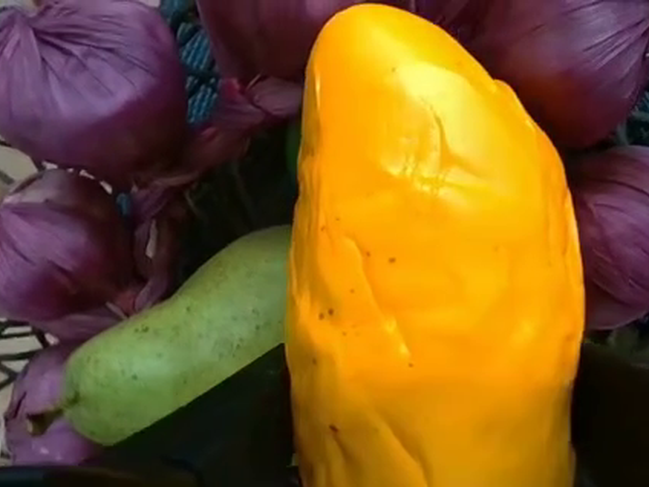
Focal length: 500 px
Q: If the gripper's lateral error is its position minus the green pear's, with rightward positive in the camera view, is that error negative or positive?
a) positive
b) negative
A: a
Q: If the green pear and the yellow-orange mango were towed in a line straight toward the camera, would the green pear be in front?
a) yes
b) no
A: b
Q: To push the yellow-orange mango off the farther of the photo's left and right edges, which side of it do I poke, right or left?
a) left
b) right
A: b
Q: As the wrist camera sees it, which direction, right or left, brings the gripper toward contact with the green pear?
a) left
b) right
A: a
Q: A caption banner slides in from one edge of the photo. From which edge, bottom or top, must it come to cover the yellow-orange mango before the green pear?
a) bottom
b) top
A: b
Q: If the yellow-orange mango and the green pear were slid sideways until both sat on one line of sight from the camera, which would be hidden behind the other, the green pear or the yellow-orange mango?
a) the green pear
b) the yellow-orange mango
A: a
